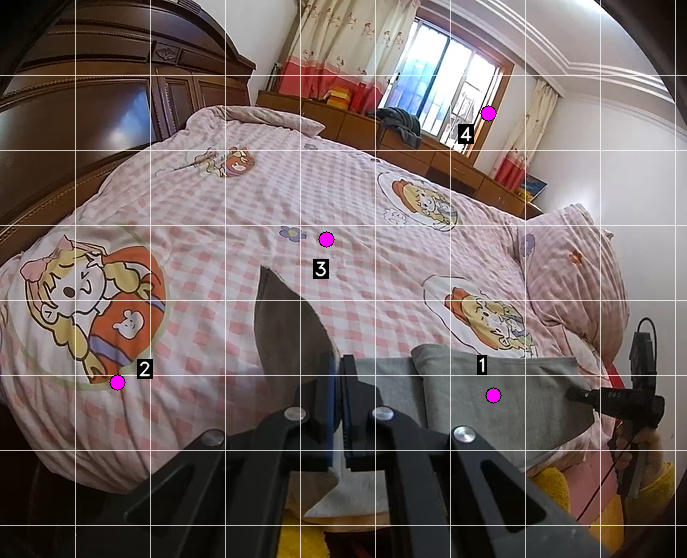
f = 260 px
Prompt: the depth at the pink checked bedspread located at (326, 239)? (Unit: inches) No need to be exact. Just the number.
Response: 20

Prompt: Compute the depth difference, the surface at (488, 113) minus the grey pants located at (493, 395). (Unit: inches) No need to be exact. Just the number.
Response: 71

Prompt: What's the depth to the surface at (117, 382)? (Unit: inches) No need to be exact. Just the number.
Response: 7

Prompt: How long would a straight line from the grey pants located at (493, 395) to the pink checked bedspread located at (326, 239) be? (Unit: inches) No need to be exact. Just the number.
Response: 16

